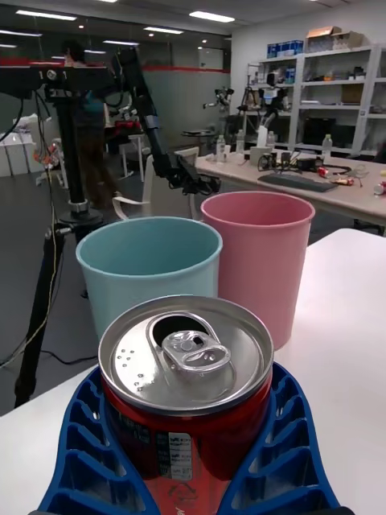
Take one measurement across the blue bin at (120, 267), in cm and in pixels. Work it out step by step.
Real span: about 15.4 cm
Opposite edges: (87, 287), (221, 239)
Span in pixels = sqrt((221 - 87)^2 + (287 - 239)^2) = 142 px
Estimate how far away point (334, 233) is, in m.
0.914
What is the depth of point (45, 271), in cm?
74.3
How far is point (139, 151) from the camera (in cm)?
536.0
